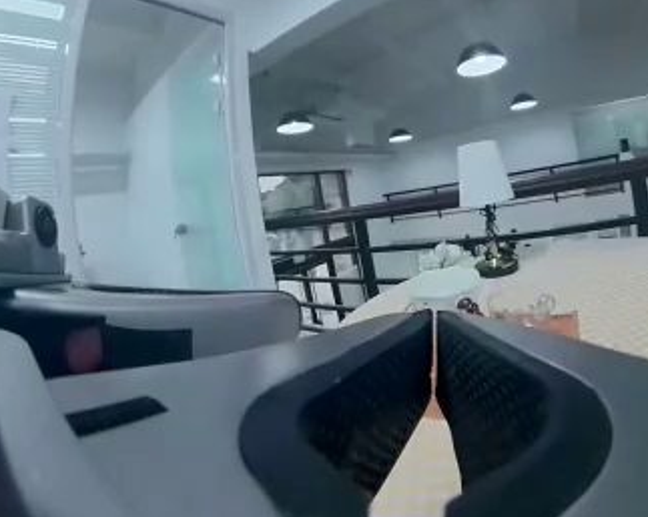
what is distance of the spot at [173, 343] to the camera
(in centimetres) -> roughly 10 centimetres
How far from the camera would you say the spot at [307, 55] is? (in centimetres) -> roughly 366 centimetres
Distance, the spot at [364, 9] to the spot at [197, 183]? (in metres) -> roughly 1.59 metres
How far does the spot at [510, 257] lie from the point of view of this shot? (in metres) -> roughly 0.75 metres
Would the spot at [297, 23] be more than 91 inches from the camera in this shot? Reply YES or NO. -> NO
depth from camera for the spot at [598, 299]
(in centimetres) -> roughly 44 centimetres
